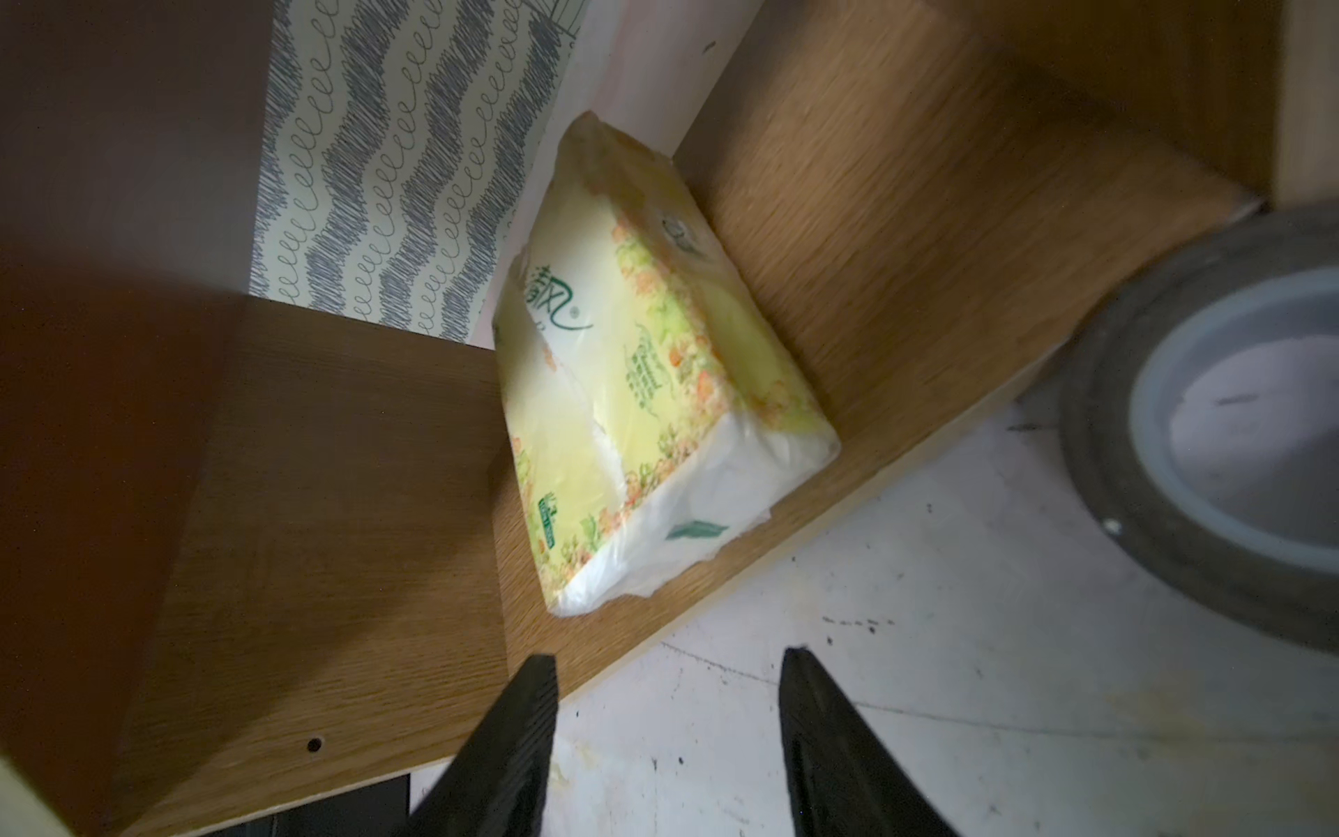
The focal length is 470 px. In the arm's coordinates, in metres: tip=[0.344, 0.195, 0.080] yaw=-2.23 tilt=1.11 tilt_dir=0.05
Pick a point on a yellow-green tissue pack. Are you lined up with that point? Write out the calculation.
Yellow-green tissue pack: at (667, 425)
Going straight down, the gripper lands at: (848, 643)
Gap right in the image ≈ 0.004 m
Gap up in the image ≈ 0.047 m
Image right, in the arm's axes = (cos(yaw), sin(yaw)) = (cos(-2.23), sin(-2.23)) = (-0.612, -0.790)
Image up, in the arm's axes = (-sin(yaw), cos(yaw)) = (0.790, -0.612)
Move = gap right × image right + gap up × image up = 0.004 × (-0.612, -0.790) + 0.047 × (0.790, -0.612) = (0.035, -0.032) m
Goal = tip + move = (0.344, 0.195) + (0.035, -0.032) = (0.379, 0.163) m
Length of the move = √(0.035² + (-0.032)²) = 0.047 m
Lined up (within 0.02 m)? 0.047 ≥ 0.02, so no
